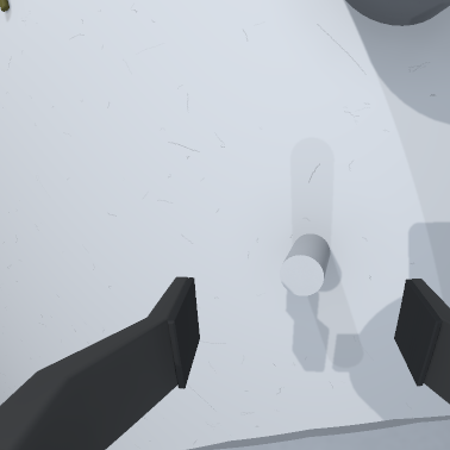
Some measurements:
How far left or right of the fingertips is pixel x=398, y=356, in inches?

2.7 in to the right.

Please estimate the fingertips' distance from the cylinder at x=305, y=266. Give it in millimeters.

It's 51 mm.

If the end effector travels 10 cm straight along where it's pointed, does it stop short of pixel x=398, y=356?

no

